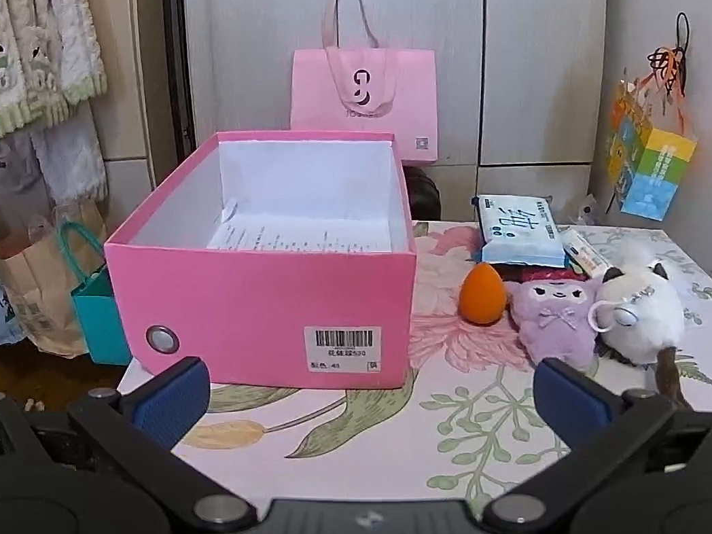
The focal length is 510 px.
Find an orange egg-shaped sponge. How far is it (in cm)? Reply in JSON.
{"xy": [482, 297], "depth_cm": 40.6}
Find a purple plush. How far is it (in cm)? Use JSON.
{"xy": [547, 310], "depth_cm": 38.3}
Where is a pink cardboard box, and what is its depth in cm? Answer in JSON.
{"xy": [271, 261], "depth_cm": 30.0}
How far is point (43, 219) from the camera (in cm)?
111.7
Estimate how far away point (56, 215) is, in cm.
109.7
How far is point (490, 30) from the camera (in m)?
1.123
